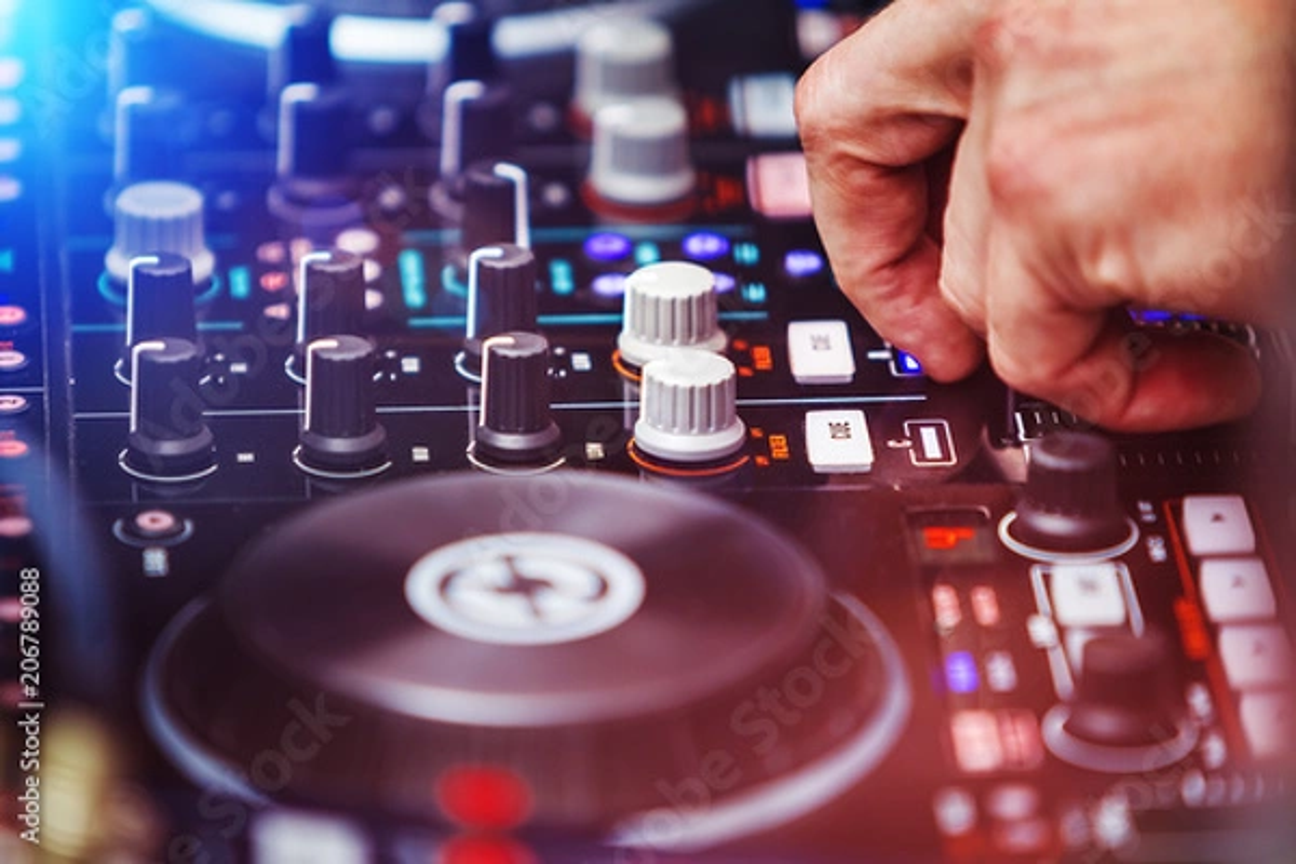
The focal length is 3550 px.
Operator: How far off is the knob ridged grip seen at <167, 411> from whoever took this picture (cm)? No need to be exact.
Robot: 46
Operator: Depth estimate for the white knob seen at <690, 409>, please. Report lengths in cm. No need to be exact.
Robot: 47
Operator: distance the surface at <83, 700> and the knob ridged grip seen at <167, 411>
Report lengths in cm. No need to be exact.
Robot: 6
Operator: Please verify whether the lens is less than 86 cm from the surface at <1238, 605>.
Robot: Yep.
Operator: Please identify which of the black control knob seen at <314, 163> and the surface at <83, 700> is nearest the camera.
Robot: surface at <83, 700>
